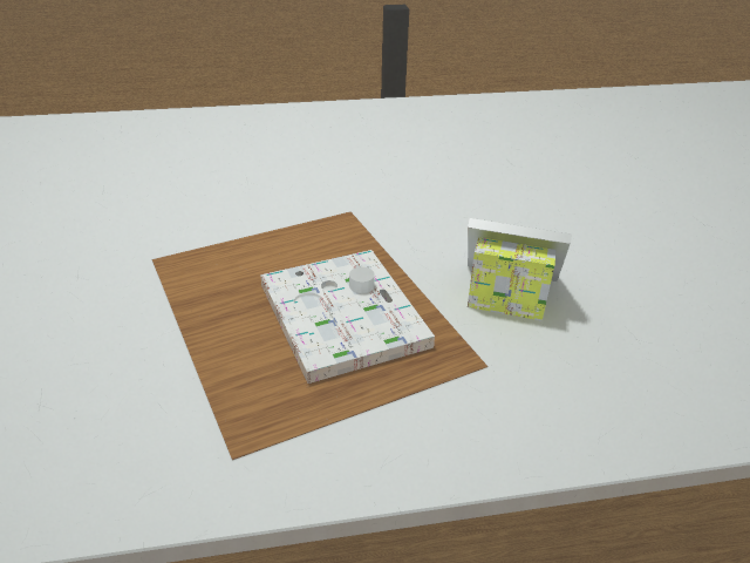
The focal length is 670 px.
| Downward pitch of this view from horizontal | 37 degrees |
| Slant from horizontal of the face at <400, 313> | 0 degrees |
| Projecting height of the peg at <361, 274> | 2 centimeters |
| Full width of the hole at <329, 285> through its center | 2 centimeters |
